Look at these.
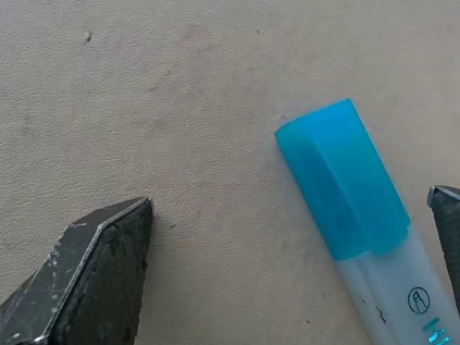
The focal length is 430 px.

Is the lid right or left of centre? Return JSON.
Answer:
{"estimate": "right"}
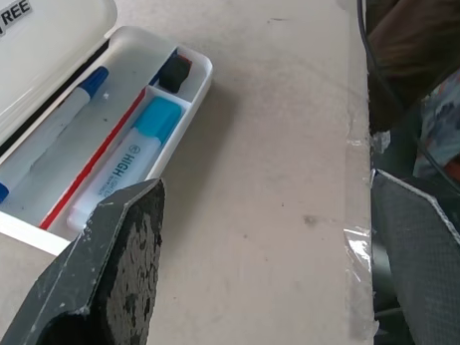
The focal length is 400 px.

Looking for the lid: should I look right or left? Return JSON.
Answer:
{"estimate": "left"}
